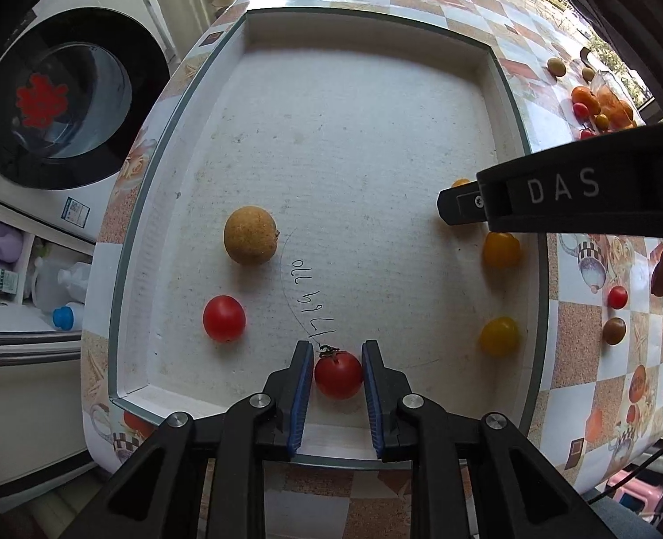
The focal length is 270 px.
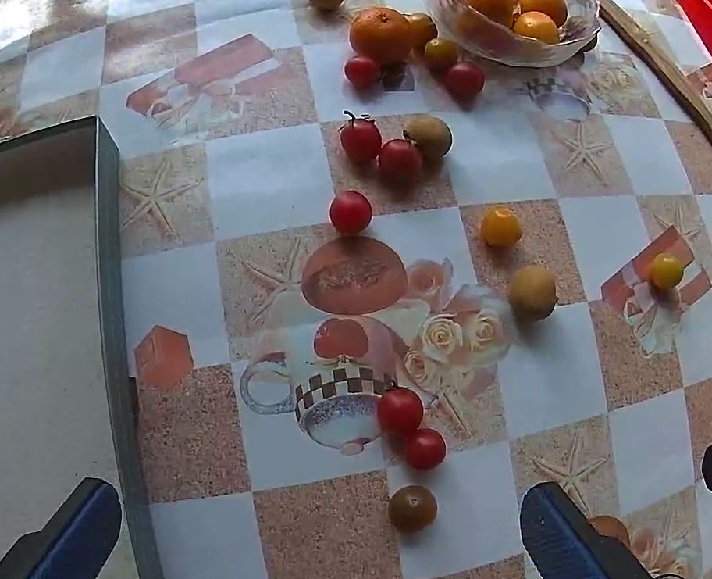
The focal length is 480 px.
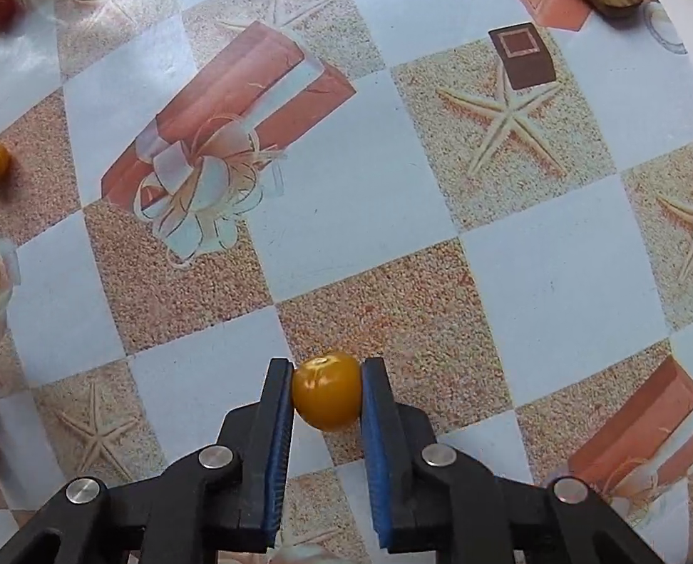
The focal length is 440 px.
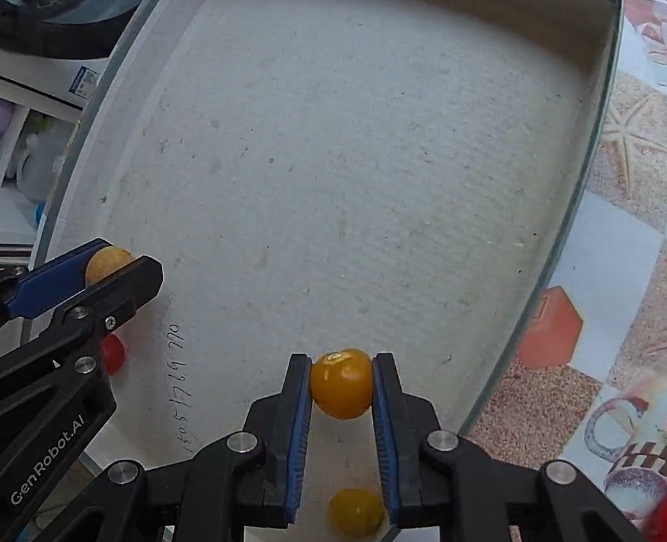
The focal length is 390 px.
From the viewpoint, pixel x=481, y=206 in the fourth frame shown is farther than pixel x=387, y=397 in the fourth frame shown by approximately 0.042 meters.
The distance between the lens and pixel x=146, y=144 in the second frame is 0.255 meters.
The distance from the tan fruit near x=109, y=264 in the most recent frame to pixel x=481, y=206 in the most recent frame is 0.149 meters.
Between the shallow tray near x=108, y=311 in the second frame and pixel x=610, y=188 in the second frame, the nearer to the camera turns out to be the shallow tray near x=108, y=311 in the second frame.
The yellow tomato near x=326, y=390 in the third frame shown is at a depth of 0.110 meters.
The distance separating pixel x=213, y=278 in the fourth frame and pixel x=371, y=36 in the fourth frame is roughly 0.127 meters.
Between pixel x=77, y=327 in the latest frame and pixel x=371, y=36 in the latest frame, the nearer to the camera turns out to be pixel x=77, y=327 in the latest frame.
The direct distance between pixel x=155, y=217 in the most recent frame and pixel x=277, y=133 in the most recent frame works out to 0.074 meters.
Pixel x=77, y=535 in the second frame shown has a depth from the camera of 0.077 meters.
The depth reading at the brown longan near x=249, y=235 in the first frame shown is 0.113 meters.
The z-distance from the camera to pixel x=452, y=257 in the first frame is 0.139 meters.
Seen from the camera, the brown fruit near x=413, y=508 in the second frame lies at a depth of 0.200 meters.
